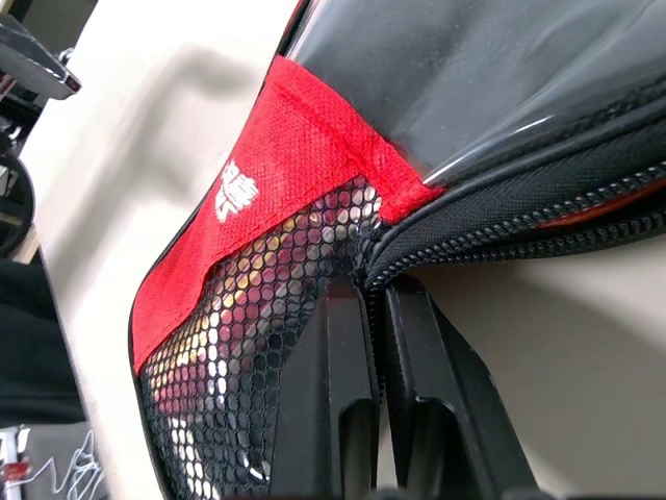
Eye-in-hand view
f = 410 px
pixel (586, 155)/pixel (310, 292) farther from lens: pixel (310, 292)
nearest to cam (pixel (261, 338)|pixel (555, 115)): pixel (555, 115)
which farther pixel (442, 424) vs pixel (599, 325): pixel (599, 325)
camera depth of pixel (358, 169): 3.6 in
